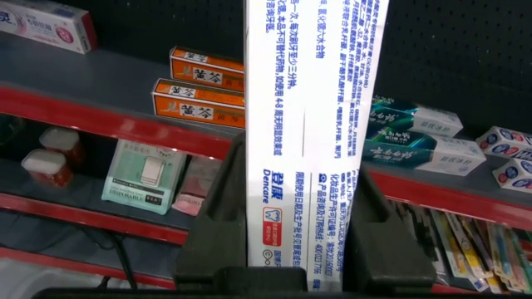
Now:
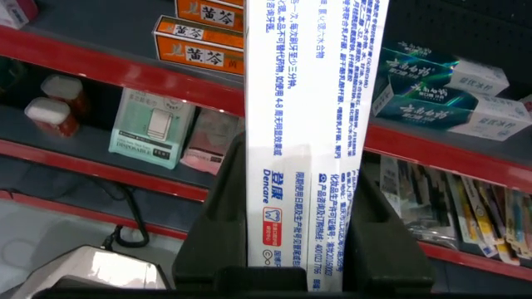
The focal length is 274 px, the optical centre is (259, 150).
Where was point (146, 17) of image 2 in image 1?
[145, 78]
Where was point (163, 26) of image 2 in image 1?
[160, 87]
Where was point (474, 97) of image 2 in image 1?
[433, 139]
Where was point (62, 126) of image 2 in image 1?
[57, 176]
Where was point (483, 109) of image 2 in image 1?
[442, 148]
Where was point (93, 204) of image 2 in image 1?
[80, 255]
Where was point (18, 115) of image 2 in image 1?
[15, 166]
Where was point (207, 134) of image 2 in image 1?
[198, 179]
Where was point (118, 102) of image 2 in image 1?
[113, 153]
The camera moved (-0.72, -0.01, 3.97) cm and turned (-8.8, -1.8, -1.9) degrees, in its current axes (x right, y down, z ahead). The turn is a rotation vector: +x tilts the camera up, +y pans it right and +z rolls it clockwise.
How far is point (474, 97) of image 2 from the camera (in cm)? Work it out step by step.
Same point in image 1: (433, 139)
Lens distortion: small
Without the rotation = (433, 139) rotated by (8.8, 1.8, 1.9) degrees = (449, 102)
Parallax in x = 449 - 474 = -25 px
Pixels from centre = 449 - 259 = 190 px
Depth = (focal length * move right - pixels from centre * move ahead) / parallax = (274 * (-0.72) - 190 * 3.97) / (-25) = (-197.28 - 754.3) / (-25) = -951.58 / (-25) = 38.1 cm
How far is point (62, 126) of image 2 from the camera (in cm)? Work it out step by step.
Same point in image 1: (57, 176)
Lens distortion: small
Without the rotation = (57, 176) rotated by (8.8, 1.8, 1.9) degrees = (70, 127)
Parallax in x = 70 - 62 = 8 px, too small to triangulate
Depth: about 70.6 cm
